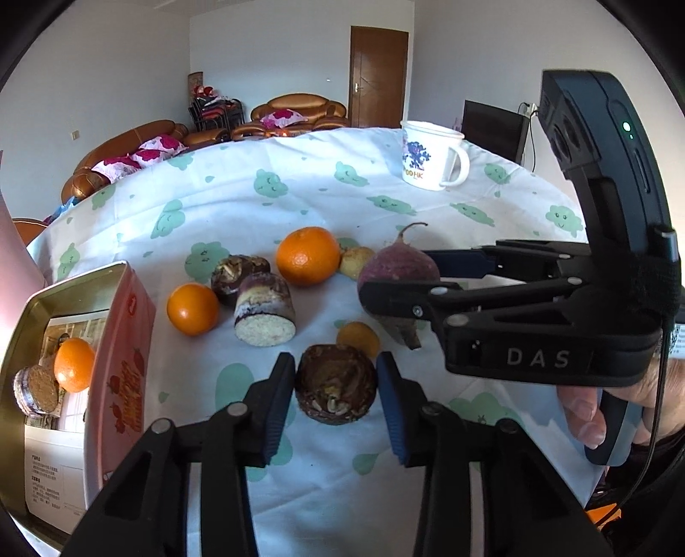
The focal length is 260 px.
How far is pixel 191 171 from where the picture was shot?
299 millimetres

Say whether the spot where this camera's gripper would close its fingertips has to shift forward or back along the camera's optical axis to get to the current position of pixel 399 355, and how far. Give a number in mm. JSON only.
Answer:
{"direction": "forward", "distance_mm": 24}

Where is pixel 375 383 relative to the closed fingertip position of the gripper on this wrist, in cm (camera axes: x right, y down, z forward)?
(1.9, 0.7, -1.6)

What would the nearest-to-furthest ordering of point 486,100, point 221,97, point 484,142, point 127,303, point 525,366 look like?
point 525,366 → point 127,303 → point 484,142 → point 486,100 → point 221,97

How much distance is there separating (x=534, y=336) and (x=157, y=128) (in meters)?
3.629

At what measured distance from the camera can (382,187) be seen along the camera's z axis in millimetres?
348

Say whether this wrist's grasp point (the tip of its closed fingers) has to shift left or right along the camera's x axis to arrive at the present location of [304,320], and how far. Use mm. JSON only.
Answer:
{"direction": "left", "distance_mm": 20}

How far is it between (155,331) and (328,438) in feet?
0.475

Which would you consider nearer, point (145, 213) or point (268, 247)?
point (268, 247)

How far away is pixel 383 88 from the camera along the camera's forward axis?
311.6 centimetres

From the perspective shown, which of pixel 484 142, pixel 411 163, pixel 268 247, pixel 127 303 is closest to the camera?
pixel 127 303

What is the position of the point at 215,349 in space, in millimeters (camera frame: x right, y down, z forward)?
(-77, 36, 154)

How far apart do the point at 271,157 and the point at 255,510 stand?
398 mm

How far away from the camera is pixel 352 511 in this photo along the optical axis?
90 mm

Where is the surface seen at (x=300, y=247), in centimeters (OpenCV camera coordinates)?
(-2.4, -3.1, 17.9)

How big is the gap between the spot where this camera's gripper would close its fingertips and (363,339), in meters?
0.021

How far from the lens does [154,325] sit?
6.46 inches

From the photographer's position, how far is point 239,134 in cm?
271.8

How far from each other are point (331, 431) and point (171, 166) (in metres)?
0.383

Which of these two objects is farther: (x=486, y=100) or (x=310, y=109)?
(x=310, y=109)

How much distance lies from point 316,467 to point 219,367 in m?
0.082

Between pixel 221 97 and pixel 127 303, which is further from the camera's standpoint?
pixel 221 97

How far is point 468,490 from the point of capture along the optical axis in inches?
1.67

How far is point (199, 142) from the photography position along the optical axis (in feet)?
8.181

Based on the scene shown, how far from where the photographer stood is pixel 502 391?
0.133 meters

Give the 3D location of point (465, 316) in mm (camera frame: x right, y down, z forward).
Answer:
(41, 7, 75)

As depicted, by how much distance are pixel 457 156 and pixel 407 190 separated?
9.6cm
